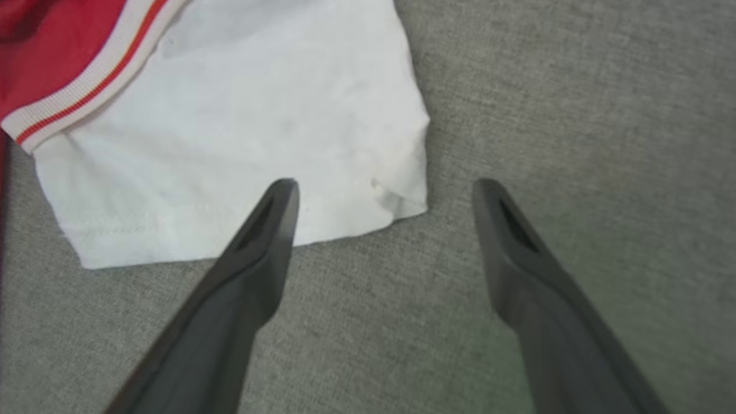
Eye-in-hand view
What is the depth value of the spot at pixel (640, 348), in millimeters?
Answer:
125
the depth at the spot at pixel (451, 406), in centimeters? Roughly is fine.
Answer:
13
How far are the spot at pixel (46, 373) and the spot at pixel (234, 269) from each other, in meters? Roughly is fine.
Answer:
0.14
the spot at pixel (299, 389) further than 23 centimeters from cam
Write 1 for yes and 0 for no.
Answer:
0
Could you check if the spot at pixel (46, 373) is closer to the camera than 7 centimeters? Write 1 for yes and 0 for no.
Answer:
0
